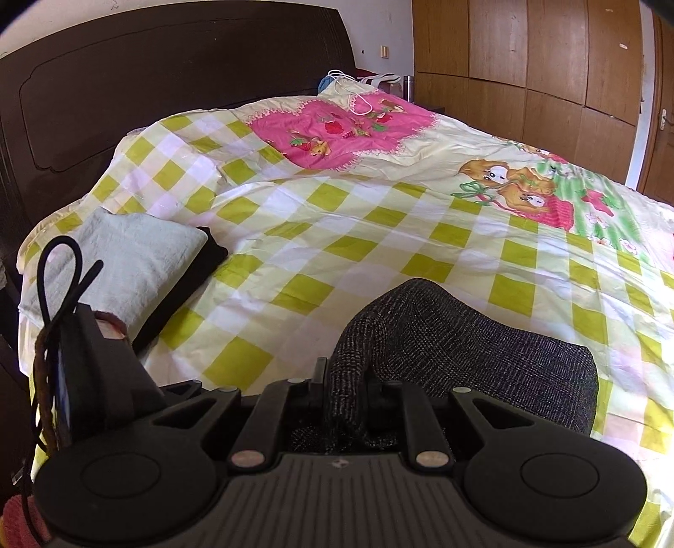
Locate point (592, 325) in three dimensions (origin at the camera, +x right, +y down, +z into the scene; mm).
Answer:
(296, 39, 277)

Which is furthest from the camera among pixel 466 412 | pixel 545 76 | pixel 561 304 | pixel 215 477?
pixel 545 76

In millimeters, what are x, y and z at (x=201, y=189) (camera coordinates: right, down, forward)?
(-261, -195, 537)

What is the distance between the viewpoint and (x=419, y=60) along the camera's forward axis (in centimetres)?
178.0

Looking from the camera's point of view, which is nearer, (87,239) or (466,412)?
(466,412)

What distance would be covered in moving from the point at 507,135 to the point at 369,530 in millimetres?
2342

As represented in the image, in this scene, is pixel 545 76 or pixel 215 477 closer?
pixel 215 477

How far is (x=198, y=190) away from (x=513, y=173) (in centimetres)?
71.5

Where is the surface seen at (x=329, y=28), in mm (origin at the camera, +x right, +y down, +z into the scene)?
(-42, -1168, 1031)

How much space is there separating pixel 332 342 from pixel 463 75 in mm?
2242

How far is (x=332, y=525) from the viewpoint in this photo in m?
0.040

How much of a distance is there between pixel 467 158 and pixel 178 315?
76.4cm

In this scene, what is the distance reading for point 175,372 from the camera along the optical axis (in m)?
0.284

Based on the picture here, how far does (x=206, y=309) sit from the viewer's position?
35.0cm

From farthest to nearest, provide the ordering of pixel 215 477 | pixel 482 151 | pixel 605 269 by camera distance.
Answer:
1. pixel 482 151
2. pixel 605 269
3. pixel 215 477

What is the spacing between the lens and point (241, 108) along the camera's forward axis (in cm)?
67.2

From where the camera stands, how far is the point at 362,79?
1299mm

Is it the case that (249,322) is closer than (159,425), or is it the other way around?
(159,425)

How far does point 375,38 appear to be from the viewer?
4.625 feet

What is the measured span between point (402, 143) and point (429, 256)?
0.557m

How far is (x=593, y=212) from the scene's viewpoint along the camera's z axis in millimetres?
493

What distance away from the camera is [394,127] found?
944 mm

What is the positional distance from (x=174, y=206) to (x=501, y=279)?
56.2cm
